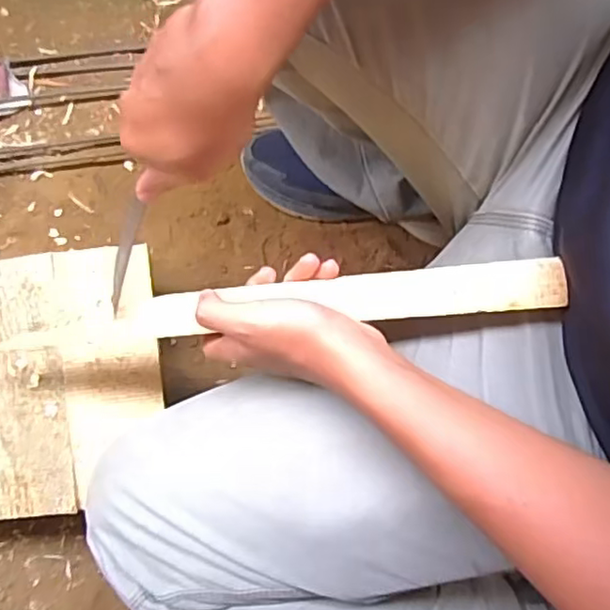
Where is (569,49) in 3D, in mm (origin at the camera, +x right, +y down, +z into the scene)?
(157, -153, 376)

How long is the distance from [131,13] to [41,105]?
177 mm

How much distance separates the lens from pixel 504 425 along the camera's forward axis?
0.358m

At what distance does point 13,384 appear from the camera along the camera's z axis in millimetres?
554

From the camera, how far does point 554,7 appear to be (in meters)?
0.362

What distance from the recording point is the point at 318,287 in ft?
1.434

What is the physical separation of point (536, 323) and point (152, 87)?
0.276 meters

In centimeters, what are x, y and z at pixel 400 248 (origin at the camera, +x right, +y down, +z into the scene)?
(10.6, -6.4, 70.7)

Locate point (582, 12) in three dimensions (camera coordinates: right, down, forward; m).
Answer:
(0.163, -0.172, 0.370)

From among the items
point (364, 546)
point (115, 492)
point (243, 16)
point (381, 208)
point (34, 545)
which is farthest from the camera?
point (34, 545)

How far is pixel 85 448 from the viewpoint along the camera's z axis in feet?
1.846

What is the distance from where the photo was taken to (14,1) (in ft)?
2.611

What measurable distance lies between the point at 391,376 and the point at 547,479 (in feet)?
0.306

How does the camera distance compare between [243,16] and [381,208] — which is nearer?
[243,16]

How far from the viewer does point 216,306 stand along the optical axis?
400 mm

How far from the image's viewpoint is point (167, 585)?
0.444 meters

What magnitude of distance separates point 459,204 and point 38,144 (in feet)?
1.726

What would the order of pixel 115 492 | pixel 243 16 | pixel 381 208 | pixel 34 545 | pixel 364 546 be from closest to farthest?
pixel 243 16, pixel 364 546, pixel 115 492, pixel 381 208, pixel 34 545

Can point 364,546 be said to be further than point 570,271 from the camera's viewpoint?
Yes

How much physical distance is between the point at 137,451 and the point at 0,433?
16.5 cm

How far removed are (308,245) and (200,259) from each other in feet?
0.404

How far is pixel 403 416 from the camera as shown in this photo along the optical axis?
14.09 inches

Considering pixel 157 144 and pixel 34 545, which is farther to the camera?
pixel 34 545
